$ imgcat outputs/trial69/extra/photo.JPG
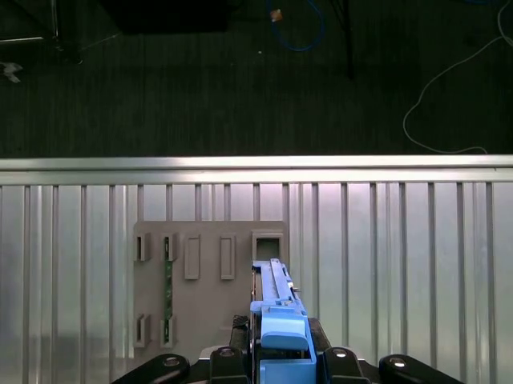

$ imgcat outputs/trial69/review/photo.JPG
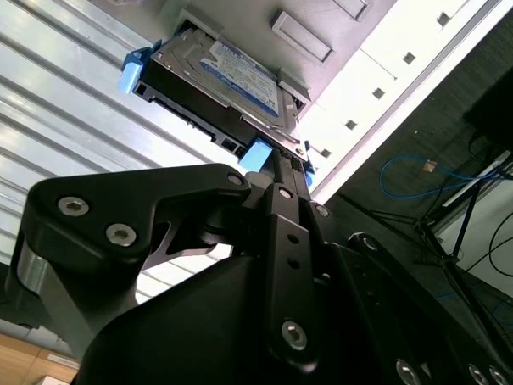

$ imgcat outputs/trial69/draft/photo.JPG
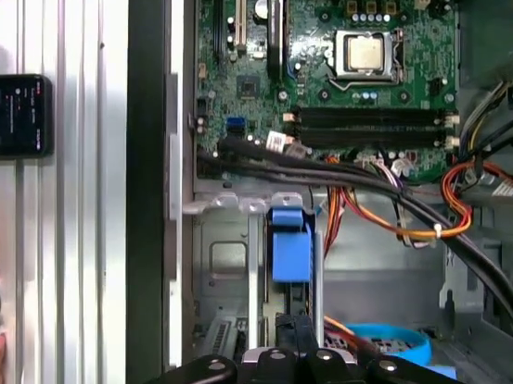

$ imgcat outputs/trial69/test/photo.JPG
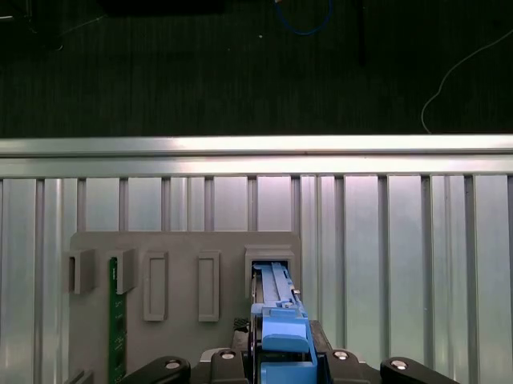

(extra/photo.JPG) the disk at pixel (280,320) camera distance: 126 mm
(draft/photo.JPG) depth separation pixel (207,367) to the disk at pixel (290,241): 97 mm
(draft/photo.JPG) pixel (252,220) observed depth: 205 mm
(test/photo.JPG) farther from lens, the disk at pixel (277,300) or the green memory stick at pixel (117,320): the green memory stick
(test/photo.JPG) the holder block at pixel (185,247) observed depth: 280 mm
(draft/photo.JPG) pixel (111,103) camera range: 364 mm
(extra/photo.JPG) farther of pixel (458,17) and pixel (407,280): pixel (458,17)
